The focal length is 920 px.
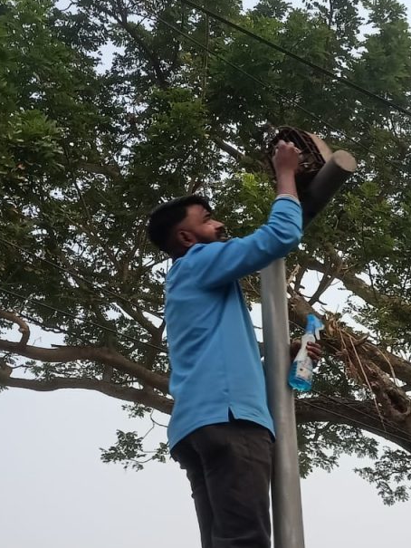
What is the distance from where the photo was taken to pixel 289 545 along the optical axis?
2.64m

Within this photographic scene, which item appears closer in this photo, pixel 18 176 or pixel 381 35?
pixel 18 176

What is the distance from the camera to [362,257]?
794 centimetres

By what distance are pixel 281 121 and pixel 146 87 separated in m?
1.77

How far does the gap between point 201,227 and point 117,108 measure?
6667 mm

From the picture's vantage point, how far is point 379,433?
8.54m

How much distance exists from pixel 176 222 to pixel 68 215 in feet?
16.2

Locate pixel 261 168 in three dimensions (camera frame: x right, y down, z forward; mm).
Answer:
(541, -1016, 9065)

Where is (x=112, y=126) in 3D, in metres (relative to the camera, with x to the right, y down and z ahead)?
(-0.94, -1.49, 9.53)

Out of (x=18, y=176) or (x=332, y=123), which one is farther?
(x=332, y=123)

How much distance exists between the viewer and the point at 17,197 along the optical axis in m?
7.76

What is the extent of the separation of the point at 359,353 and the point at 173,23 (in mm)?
4114

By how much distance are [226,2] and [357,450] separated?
17.5 ft

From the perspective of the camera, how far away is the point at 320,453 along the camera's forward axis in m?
10.6

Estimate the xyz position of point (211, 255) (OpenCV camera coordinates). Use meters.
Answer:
(0.02, -0.06, 3.01)

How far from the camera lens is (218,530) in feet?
8.72

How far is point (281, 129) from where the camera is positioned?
10.6 ft

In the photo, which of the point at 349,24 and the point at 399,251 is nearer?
the point at 399,251

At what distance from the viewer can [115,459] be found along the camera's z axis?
414 inches

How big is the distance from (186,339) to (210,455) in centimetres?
47

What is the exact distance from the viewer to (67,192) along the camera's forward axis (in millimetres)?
8528
